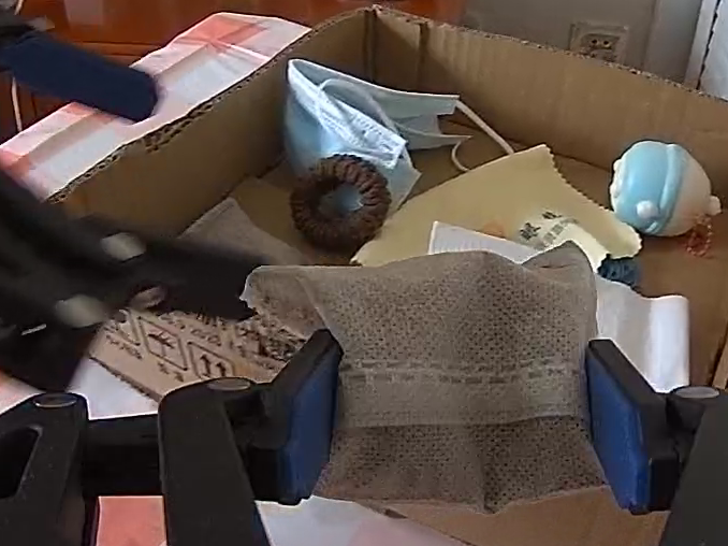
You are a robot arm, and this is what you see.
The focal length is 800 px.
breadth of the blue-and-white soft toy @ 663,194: 47 millimeters
